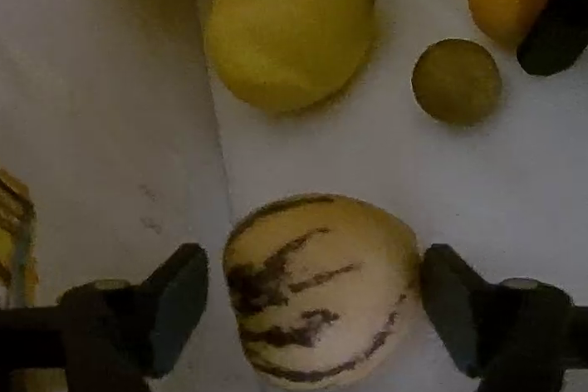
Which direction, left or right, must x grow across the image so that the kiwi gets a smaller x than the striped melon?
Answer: Left
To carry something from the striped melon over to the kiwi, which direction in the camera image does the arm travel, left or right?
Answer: Right
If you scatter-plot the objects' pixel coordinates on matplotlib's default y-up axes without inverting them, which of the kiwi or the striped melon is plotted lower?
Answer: The kiwi
